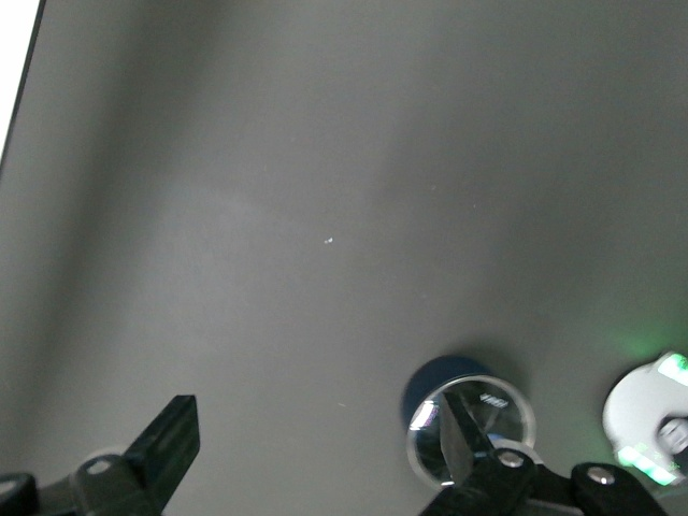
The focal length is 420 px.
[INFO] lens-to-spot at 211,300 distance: 58.2 cm.
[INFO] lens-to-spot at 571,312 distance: 63.3 cm.
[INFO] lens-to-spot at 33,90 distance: 52.4 cm.
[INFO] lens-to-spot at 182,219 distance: 56.3 cm.
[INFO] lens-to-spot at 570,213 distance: 61.0 cm.
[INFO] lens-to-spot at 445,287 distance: 61.0 cm.
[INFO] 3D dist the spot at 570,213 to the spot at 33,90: 74.6 cm.
